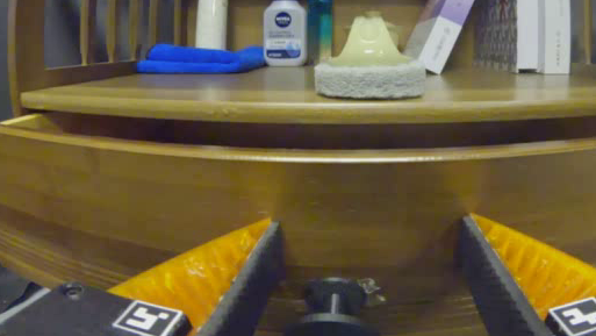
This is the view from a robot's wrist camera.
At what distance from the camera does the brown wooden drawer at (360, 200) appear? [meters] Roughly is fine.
~0.15 meters
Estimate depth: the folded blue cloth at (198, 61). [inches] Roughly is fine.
~17 inches
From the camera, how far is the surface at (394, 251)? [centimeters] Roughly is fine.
~16 centimeters
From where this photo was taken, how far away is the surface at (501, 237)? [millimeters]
~126 millimeters
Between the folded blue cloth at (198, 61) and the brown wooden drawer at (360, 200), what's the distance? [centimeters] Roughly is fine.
~35 centimeters
